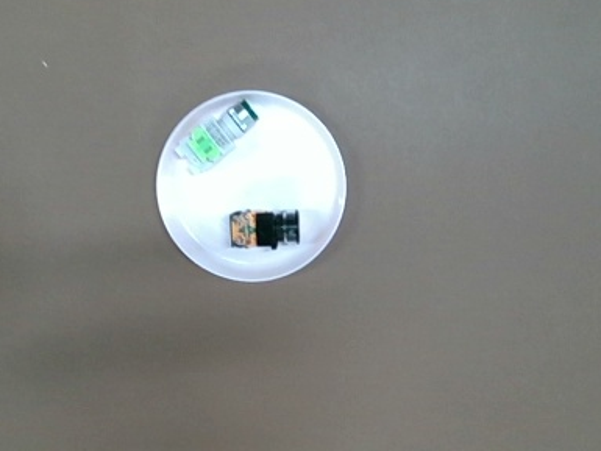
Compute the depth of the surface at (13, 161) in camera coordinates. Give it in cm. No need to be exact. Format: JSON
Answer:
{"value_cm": 60}
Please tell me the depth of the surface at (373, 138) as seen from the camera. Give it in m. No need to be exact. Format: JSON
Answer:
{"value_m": 0.60}
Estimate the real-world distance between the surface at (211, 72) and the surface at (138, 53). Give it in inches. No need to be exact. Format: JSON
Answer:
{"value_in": 3}
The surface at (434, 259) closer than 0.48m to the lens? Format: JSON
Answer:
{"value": false}
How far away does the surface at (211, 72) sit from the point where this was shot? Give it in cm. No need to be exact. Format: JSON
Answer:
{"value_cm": 59}
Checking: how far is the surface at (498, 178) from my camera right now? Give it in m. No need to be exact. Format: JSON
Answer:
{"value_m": 0.61}
